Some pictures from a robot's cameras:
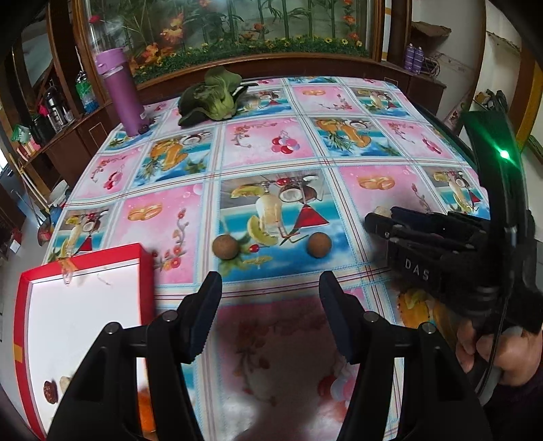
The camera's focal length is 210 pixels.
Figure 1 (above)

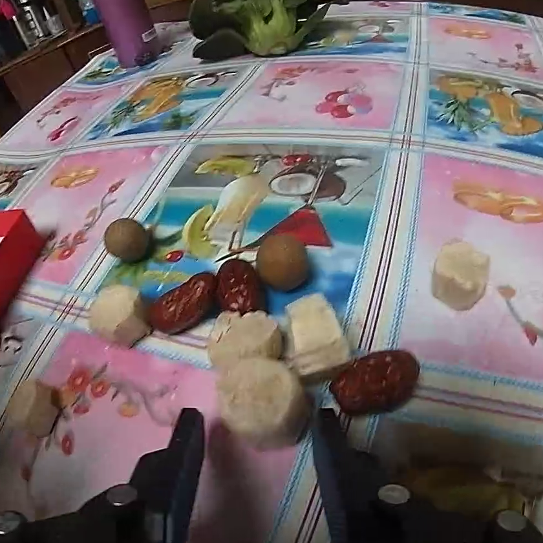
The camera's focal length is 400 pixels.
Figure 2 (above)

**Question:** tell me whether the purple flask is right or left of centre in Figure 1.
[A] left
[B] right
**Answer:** A

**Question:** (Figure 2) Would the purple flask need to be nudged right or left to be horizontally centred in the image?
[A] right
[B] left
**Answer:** A

